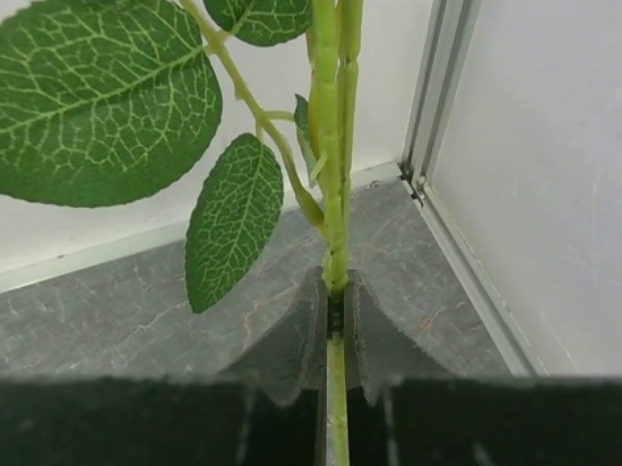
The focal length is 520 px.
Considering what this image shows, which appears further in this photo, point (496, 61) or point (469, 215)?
point (469, 215)

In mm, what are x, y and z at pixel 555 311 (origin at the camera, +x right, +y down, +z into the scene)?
(219, 70, 450)

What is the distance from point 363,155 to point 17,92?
0.519 m

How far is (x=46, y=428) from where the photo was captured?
1.36 inches

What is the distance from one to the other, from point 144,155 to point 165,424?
6.2 centimetres

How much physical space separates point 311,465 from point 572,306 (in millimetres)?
433

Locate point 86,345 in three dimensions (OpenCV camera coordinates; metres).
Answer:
(-0.199, 0.100, 0.474)

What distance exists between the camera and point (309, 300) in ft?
0.386

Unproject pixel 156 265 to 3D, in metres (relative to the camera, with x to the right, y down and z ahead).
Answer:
(-0.152, 0.031, 0.519)

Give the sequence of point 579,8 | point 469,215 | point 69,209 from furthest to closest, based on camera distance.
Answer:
1. point 469,215
2. point 69,209
3. point 579,8

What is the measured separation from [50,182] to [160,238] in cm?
47.3

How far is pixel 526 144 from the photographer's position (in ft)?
1.387

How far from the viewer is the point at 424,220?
21.57 inches

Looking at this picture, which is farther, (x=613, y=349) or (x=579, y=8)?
(x=613, y=349)

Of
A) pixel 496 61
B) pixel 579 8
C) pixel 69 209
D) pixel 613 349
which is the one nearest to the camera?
pixel 579 8

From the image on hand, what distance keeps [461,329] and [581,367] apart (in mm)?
107

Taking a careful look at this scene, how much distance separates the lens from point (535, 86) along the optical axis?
390mm

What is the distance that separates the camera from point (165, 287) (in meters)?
0.506

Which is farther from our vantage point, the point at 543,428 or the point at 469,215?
the point at 469,215

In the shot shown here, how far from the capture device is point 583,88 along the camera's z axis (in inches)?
13.51

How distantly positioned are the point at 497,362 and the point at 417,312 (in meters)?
0.085

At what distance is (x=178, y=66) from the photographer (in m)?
0.088

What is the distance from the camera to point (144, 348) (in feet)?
1.552
